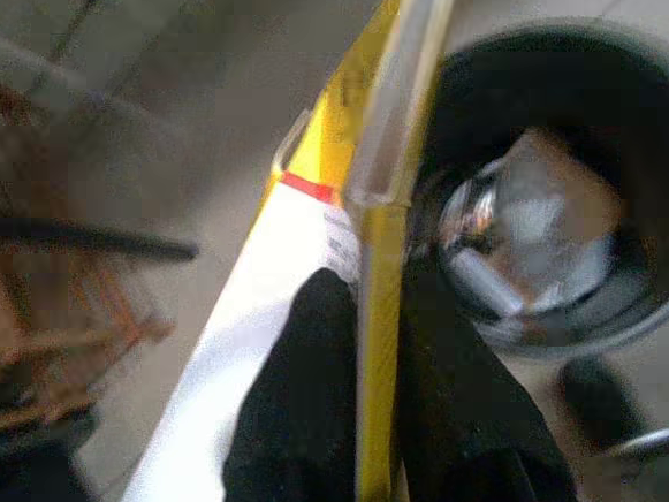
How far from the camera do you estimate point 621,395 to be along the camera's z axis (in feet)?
1.70

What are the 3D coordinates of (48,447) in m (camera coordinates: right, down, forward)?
(-0.484, 0.333, 0.772)

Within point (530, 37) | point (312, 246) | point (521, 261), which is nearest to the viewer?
point (312, 246)

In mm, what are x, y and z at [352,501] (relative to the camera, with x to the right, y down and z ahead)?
(2, 32, 59)

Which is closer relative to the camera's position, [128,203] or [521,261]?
[521,261]

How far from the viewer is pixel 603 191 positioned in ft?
1.59

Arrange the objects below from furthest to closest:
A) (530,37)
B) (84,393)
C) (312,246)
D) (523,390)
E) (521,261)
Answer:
(84,393) > (521,261) > (530,37) > (312,246) > (523,390)

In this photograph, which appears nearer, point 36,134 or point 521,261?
point 521,261

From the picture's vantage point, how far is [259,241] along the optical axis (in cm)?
12.9

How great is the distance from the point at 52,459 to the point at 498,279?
78.7cm

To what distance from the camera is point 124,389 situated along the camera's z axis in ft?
2.66

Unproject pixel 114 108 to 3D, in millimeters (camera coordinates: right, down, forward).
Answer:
(-411, -265, 858)

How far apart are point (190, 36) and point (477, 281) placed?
2.164 ft

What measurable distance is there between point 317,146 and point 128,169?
32.11 inches

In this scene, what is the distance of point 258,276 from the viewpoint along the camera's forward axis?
0.407 ft

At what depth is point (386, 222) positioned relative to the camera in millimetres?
70

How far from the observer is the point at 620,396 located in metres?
0.52

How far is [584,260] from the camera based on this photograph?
0.49 meters

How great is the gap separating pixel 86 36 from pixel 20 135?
0.768 ft

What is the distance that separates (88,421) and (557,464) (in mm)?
905

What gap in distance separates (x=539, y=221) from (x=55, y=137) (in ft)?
2.92

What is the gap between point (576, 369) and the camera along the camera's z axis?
1.762 feet
